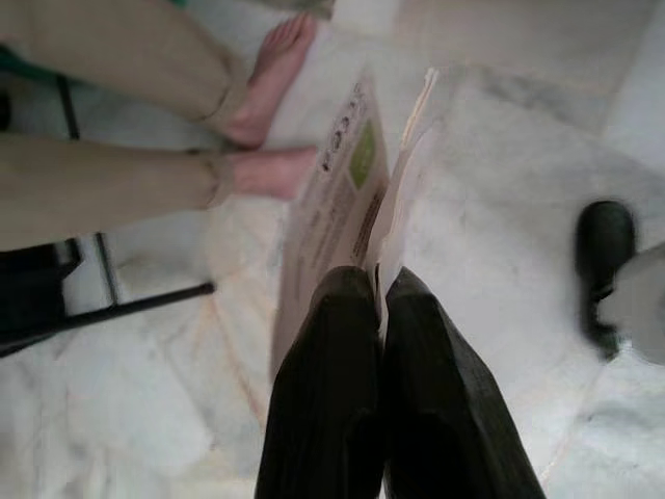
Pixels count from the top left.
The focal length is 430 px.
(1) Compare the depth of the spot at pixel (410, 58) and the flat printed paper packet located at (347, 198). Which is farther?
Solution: the spot at pixel (410, 58)
